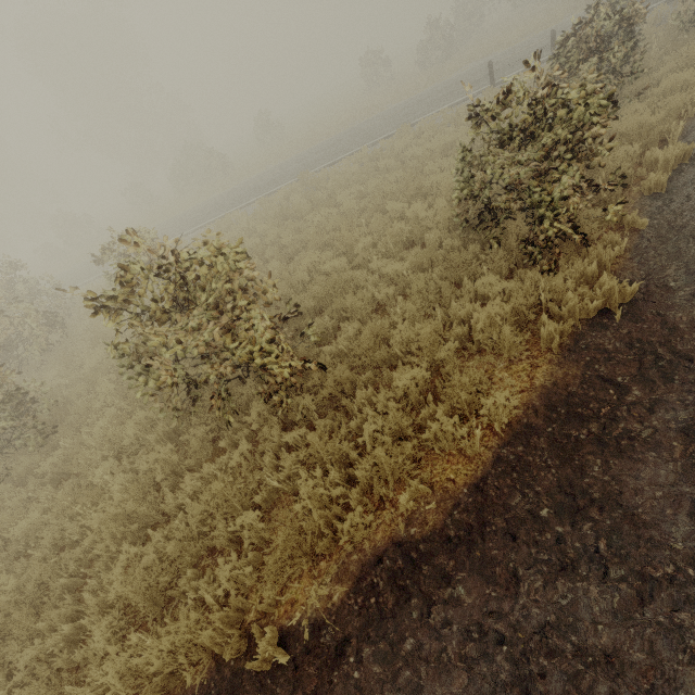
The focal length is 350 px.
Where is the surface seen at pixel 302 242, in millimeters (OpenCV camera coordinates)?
(-1337, -3110, 10312)

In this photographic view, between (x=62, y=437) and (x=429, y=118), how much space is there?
57.1ft

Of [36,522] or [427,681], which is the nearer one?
[427,681]

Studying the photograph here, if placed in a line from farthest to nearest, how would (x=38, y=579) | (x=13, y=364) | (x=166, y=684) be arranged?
(x=13, y=364) → (x=38, y=579) → (x=166, y=684)

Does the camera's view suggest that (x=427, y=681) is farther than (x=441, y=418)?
No

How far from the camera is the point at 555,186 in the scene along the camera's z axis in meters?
4.57

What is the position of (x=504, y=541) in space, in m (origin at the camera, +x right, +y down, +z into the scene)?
(1.43, 1.77, 3.18)

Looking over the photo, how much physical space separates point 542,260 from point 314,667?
18.8ft

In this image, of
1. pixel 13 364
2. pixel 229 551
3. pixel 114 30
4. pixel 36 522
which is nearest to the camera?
pixel 229 551

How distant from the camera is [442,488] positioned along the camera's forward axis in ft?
12.2

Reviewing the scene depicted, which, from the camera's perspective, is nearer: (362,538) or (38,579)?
(362,538)

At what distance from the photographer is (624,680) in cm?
236

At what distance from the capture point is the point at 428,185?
29.5 feet

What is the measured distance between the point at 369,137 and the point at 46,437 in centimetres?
1714

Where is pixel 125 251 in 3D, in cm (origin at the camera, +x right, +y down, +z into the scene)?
(-679, -294, 1062)

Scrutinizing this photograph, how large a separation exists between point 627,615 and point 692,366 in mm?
2587

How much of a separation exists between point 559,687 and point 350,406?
10.2 ft

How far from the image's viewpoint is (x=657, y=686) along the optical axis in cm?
229

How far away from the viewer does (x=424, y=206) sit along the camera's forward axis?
8109 mm

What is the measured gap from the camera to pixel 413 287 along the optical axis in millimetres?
5699

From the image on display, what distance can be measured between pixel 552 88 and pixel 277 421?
585 cm

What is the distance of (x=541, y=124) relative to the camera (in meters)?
4.54
